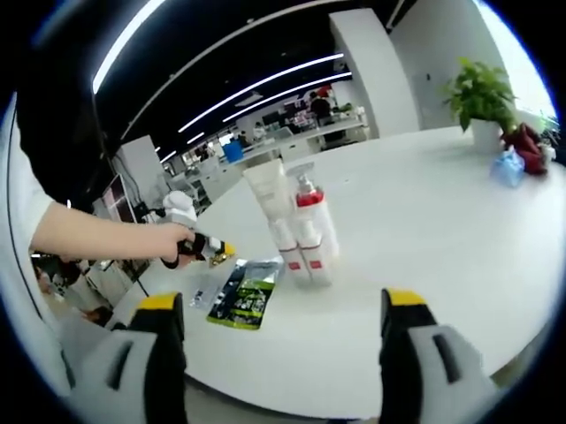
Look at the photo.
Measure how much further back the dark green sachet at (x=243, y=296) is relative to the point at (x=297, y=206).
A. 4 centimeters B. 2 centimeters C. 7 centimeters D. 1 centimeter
A.
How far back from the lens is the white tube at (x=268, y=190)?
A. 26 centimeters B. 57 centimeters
A.
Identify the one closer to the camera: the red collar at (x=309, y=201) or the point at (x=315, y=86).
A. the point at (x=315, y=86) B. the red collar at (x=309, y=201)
B.
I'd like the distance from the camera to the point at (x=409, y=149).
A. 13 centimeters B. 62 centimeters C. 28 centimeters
B.
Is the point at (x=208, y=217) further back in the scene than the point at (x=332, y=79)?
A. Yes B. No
B.
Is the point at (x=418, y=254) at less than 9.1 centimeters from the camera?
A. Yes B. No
B.
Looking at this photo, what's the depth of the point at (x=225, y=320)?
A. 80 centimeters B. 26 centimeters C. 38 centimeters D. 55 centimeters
B.
